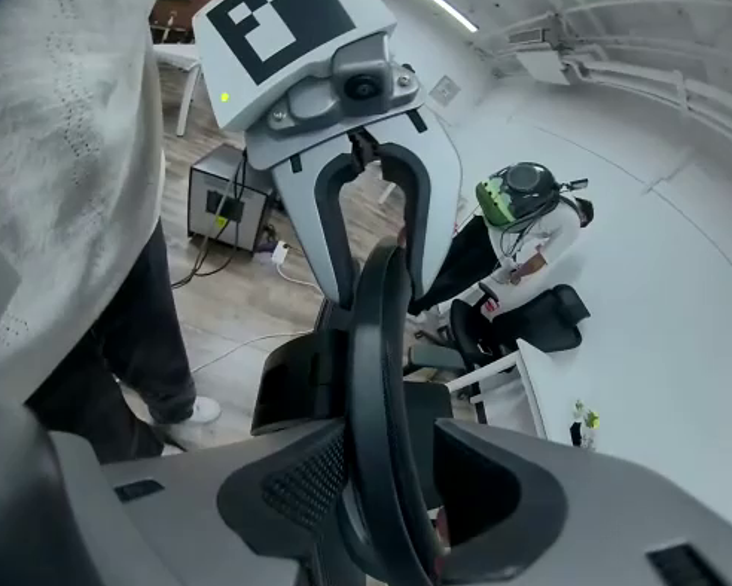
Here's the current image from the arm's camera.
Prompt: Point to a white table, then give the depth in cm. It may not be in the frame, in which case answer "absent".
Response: column 540, row 385, 100 centimetres

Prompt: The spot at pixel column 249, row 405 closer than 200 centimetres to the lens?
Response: yes

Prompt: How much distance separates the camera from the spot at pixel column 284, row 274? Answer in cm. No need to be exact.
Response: 165 centimetres

